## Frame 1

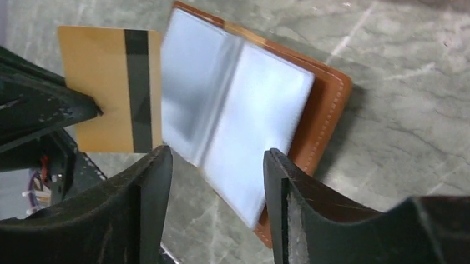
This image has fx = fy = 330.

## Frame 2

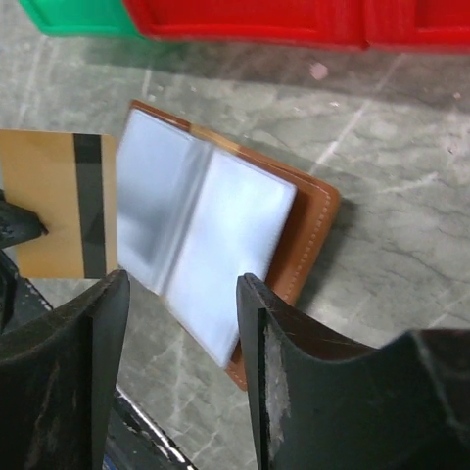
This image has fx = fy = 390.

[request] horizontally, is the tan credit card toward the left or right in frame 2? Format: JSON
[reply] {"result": "left"}
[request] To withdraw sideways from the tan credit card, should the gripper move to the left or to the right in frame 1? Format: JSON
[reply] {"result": "right"}
